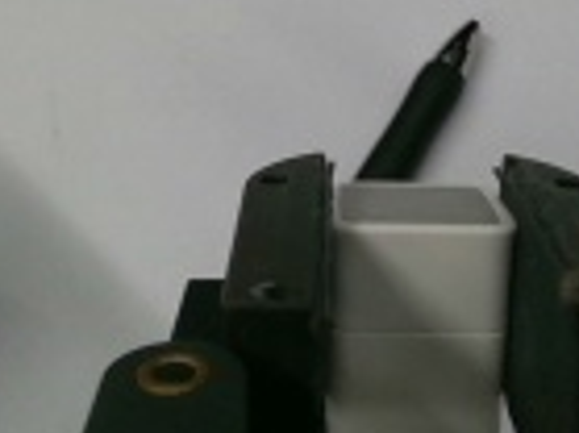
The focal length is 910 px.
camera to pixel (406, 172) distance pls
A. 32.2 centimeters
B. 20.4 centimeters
B
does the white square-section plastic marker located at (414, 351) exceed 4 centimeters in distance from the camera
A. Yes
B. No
A
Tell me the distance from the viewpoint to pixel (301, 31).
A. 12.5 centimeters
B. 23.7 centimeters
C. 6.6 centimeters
B
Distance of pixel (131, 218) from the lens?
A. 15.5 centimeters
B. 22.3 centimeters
B
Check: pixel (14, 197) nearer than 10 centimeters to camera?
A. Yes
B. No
B
